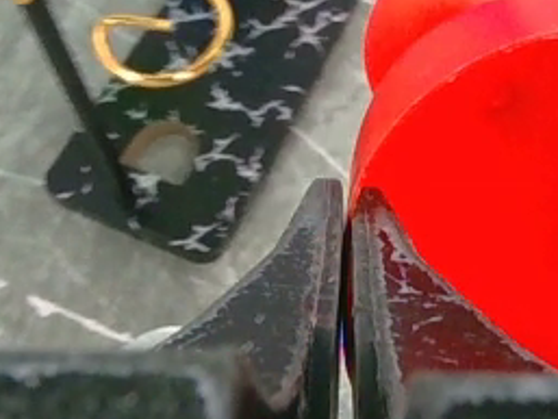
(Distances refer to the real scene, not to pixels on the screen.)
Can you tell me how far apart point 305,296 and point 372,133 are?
5.0 centimetres

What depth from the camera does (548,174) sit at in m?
0.181

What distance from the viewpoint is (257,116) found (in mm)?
624

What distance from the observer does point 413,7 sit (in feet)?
0.873

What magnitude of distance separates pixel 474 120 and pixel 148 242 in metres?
0.441

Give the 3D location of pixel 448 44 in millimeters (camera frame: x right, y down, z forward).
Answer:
(29, -28, 141)

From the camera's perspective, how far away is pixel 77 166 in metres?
0.619

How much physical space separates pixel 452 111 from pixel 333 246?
76 mm

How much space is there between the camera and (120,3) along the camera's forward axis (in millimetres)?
706

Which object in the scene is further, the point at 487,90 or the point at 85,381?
the point at 487,90

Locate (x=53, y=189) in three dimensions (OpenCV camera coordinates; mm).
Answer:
(-156, -15, 613)

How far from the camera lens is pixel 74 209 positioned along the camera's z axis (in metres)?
0.612

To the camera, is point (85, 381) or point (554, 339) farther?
point (554, 339)

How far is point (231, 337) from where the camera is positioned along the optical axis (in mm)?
85

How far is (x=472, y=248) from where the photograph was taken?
0.184 metres

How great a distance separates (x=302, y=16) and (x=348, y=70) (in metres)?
0.056

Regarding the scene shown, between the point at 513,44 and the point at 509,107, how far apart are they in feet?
0.183

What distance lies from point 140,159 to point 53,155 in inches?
2.78

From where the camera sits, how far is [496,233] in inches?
7.26

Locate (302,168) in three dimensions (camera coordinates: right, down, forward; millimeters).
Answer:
(18, -31, 623)
